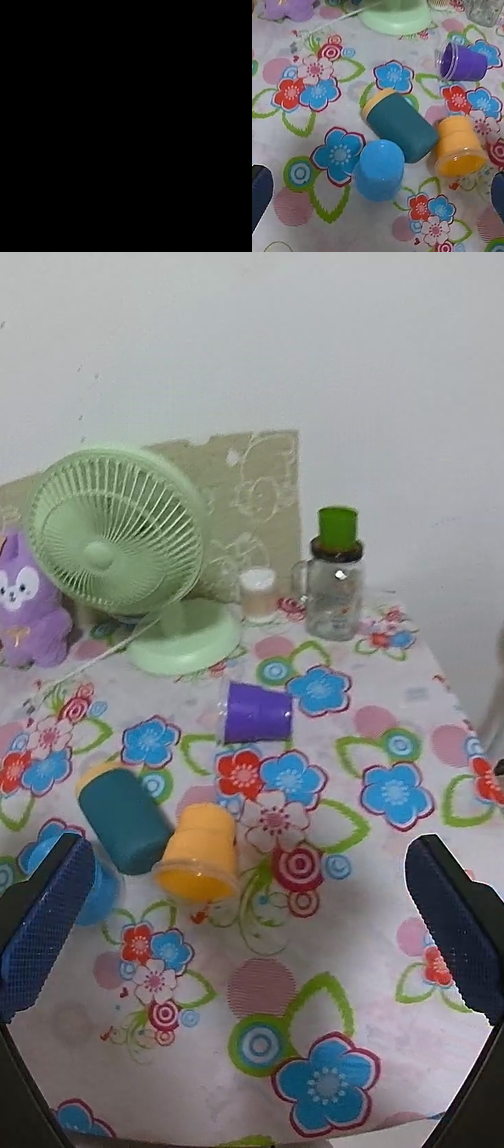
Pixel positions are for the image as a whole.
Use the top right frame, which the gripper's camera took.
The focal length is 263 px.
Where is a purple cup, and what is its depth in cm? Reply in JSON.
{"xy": [462, 61], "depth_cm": 44.5}
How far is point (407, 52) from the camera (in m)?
0.53
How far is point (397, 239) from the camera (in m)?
0.31
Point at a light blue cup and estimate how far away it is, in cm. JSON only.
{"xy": [379, 176], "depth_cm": 29.3}
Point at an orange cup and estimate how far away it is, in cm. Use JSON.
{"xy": [459, 146], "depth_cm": 33.5}
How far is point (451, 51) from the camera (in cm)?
48.1
